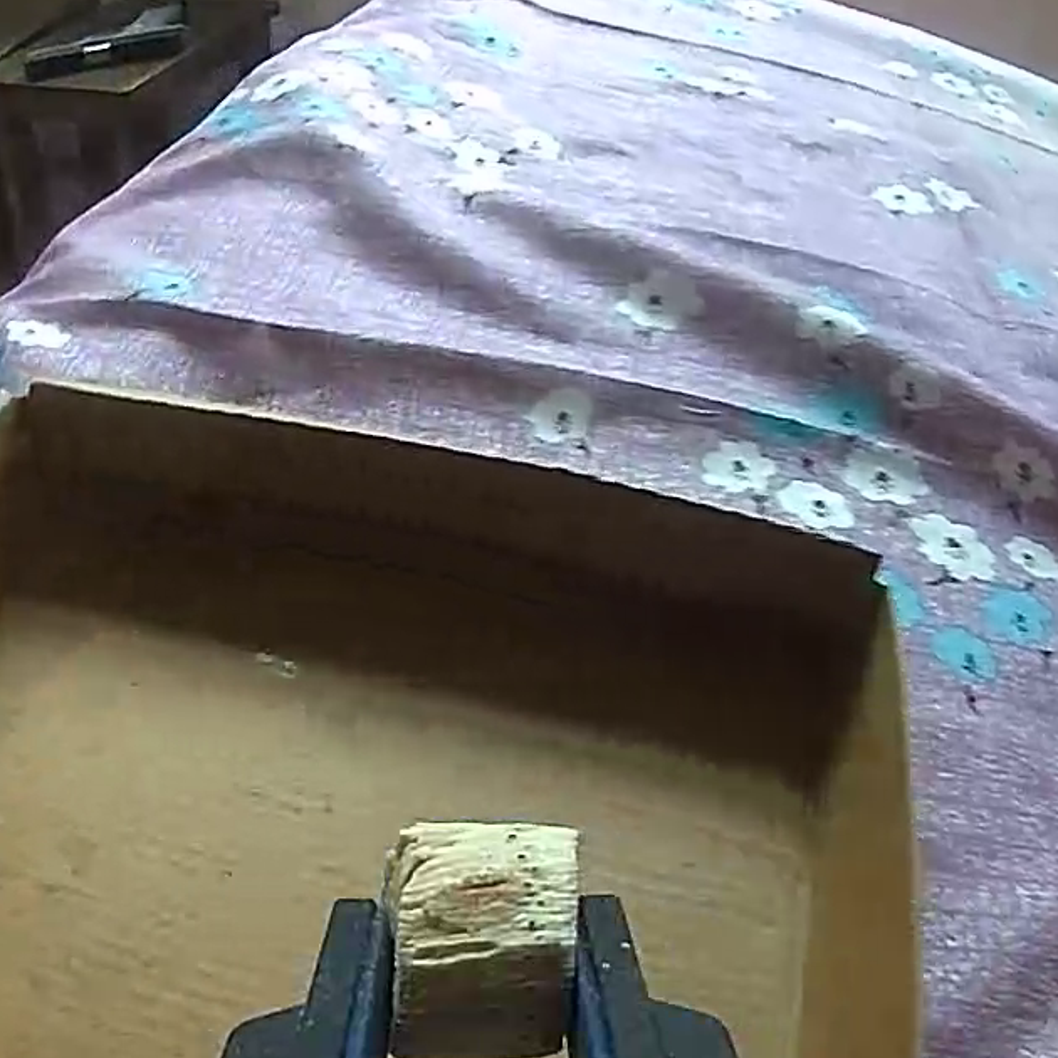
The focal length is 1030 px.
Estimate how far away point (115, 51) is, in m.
1.064
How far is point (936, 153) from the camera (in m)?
0.437
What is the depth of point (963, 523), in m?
0.279
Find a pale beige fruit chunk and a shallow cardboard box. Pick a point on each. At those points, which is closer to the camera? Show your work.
Pale beige fruit chunk: pixel (481, 934), depth ≈ 10.8 cm
Shallow cardboard box: pixel (180, 803), depth ≈ 20.2 cm
Compare the depths: 10.8 < 20.2
Closer: pale beige fruit chunk
